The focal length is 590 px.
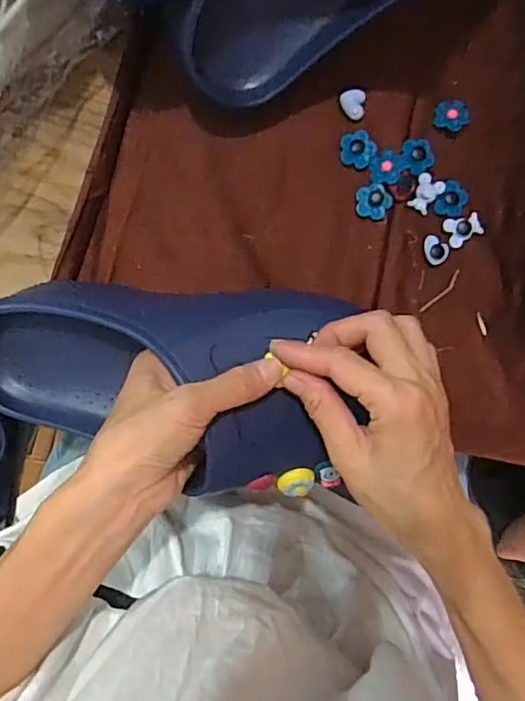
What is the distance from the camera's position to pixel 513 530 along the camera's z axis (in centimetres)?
100.3

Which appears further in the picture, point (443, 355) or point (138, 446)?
point (443, 355)

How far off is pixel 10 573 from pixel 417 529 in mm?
207

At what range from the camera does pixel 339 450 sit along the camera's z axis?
320 mm

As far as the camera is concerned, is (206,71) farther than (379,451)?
Yes

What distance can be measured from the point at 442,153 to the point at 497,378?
17.1cm

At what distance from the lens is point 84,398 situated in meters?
0.396

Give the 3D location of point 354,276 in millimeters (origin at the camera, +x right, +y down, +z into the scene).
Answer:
(67, -53, 432)

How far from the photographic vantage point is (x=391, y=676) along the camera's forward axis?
32.4cm

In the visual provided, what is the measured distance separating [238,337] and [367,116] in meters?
0.204

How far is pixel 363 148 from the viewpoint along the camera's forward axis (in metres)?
0.429

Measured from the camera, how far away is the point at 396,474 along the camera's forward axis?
0.297 metres

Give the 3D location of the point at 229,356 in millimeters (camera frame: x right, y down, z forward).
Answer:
(-18, 4, 337)

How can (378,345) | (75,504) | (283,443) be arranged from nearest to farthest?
1. (75,504)
2. (378,345)
3. (283,443)

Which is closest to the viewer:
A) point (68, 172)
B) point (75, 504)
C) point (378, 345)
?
point (75, 504)

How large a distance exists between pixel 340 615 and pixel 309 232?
0.908 feet

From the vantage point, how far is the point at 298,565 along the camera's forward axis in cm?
44.3

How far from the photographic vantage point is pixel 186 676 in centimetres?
25.4

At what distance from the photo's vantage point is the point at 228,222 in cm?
42.5

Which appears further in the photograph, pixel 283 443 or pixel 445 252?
pixel 445 252

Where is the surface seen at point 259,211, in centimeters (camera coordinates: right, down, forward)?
(-0.2, -9.8, 42.8)

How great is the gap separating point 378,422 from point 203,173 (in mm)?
227

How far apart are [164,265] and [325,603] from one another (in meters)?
0.269
